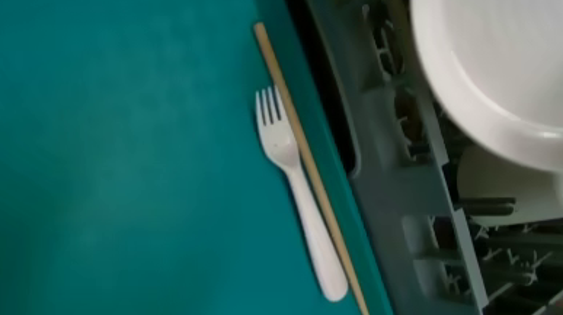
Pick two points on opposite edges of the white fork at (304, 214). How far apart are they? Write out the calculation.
True size: about 15.9 cm
Edges: (260, 90), (336, 301)
Size in pixels = sqrt((336 - 260)^2 + (301 - 90)^2) = 224 px
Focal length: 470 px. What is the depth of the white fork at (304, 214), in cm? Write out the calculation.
Depth = focal length * true size / size in pixels = 470 * 15.9 / 224 = 33.4 cm
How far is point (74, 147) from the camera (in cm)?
26.7
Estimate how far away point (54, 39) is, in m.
0.261
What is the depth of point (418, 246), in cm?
32.5
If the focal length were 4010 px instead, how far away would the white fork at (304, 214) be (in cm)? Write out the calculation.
Depth = focal length * true size / size in pixels = 4010 * 15.9 / 224 = 284.6 cm
